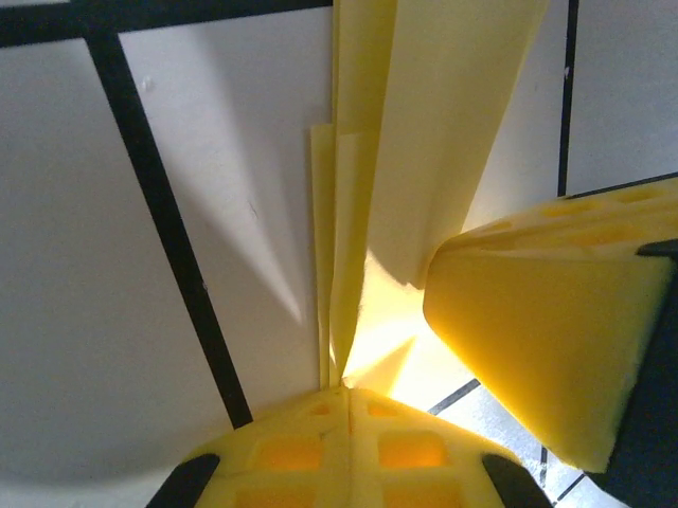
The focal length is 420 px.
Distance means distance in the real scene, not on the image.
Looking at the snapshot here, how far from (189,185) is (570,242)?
6.2 centimetres

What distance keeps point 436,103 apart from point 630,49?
0.242 feet

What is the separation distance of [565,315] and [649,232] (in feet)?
0.06

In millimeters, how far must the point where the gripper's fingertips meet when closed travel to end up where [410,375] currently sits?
20

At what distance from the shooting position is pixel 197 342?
72mm

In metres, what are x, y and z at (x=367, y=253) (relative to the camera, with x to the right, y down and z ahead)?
(0.006, -0.001, 0.082)

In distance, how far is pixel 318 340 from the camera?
86 millimetres

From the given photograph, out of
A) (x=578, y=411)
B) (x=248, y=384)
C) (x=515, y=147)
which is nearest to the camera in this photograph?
(x=578, y=411)

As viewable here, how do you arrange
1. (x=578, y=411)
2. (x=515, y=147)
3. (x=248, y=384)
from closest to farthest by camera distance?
1. (x=578, y=411)
2. (x=248, y=384)
3. (x=515, y=147)

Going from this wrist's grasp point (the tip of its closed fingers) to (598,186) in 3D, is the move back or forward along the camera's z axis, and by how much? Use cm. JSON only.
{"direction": "forward", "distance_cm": 3.1}

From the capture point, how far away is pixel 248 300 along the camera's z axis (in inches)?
2.93

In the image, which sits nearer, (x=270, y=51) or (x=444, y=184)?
(x=270, y=51)

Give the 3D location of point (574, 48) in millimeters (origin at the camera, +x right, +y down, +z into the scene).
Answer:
(58, -51, 101)

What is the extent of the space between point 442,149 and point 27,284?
74 millimetres

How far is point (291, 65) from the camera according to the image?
0.07 m

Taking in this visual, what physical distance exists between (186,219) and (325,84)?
32 mm

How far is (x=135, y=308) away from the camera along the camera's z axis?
6.4 centimetres

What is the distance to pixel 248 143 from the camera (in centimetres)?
6.6

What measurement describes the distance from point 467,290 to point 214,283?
0.04 m

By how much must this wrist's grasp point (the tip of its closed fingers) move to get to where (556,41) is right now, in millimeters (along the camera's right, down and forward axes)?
(50, -84, 3)

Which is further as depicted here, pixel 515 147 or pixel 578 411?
pixel 515 147

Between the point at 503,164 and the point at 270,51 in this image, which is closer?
the point at 270,51

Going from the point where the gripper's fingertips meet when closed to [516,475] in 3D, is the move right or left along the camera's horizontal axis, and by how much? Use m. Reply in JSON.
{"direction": "right", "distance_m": 0.024}

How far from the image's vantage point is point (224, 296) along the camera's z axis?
0.236ft

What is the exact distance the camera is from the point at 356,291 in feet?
0.28

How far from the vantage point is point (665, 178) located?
0.297ft

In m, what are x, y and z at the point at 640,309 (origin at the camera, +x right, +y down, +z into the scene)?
(0.038, 0.007, 0.052)
